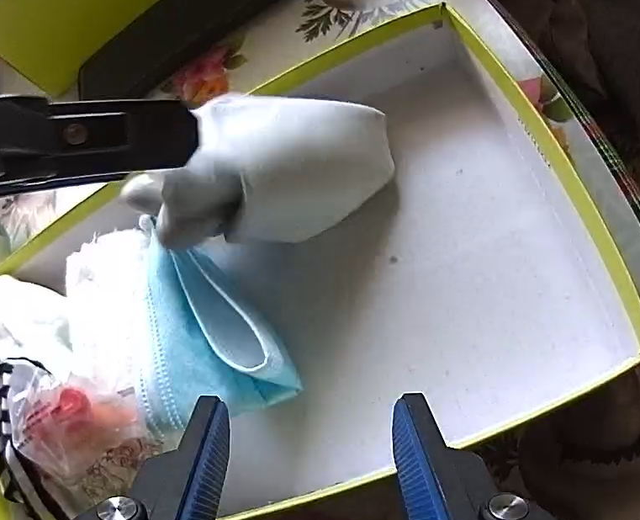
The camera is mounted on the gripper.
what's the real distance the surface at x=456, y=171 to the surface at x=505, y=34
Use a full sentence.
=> The direct distance between the surface at x=456, y=171 and the surface at x=505, y=34 works out to 7.3 centimeters.
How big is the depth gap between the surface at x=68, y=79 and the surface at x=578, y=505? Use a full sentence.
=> The front-to-back separation from the surface at x=578, y=505 back to the surface at x=68, y=79 is 19.6 centimeters.
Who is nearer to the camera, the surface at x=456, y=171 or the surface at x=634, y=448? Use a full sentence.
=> Of the surface at x=634, y=448 and the surface at x=456, y=171, the one nearer the lens is the surface at x=634, y=448.
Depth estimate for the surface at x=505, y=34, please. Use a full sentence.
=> Relative to the camera, the surface at x=505, y=34 sits at a depth of 20.4 centimeters.
